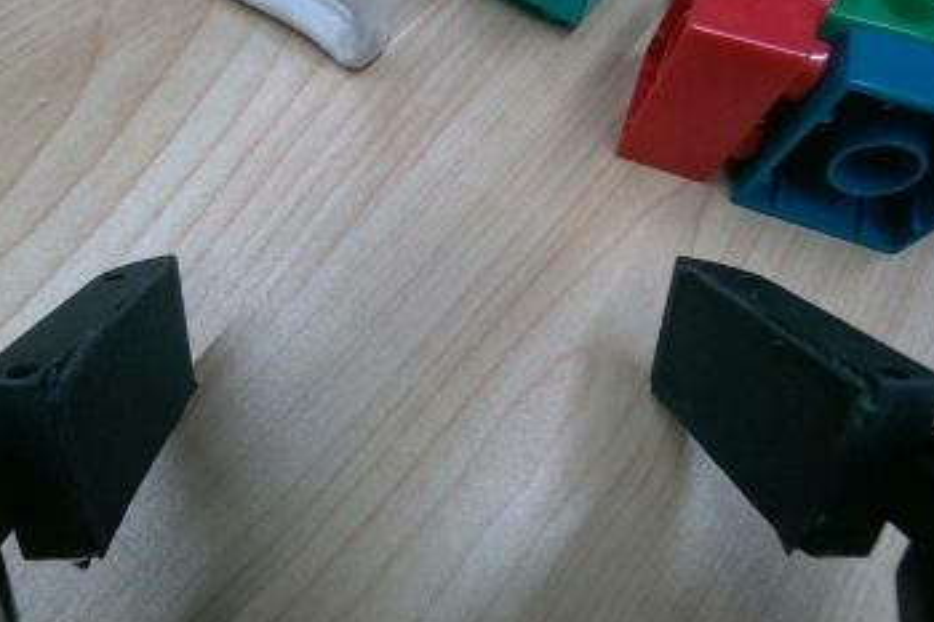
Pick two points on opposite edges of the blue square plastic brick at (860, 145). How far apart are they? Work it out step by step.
Physical span ≈ 3.6 cm
Opposite edges: (833, 232), (896, 37)
Apparent span = √((896 - 833)² + (232 - 37)²) = 205 px
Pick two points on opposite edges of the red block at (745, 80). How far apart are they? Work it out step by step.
Physical span ≈ 3.0 cm
Opposite edges: (646, 51), (802, 97)
Apparent span = √((802 - 646)² + (97 - 51)²) = 163 px
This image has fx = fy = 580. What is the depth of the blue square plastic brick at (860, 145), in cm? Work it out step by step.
Distance from the camera = focal length × physical span / apparent span = 580 × 3.6 / 205 = 10.2 cm
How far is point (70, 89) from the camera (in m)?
0.125
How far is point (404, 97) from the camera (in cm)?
12.5
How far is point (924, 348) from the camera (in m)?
0.104
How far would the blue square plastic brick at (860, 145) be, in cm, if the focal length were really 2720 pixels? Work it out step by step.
Distance from the camera = focal length × physical span / apparent span = 2720 × 3.6 / 205 = 47.8 cm
